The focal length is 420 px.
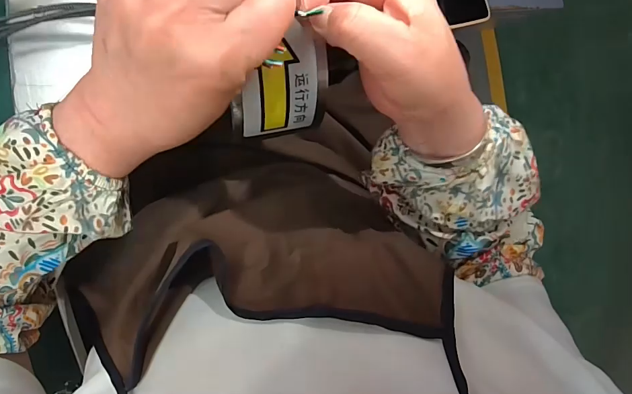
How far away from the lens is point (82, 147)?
0.168 meters

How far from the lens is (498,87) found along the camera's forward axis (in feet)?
4.265

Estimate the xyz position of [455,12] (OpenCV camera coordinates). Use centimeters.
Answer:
(26.9, -31.8, 67.4)

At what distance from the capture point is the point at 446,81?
0.185 metres

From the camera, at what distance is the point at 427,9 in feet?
0.578

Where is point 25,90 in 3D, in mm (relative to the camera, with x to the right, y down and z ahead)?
(-193, -66, 221)

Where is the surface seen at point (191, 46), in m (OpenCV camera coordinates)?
(-0.044, -0.053, 0.135)

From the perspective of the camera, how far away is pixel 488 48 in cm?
126.5

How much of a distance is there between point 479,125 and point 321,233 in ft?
0.398

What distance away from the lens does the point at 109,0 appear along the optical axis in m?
0.137

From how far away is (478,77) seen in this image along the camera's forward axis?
1.268m

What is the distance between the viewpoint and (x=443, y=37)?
0.586 ft

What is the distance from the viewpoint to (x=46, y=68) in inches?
8.75
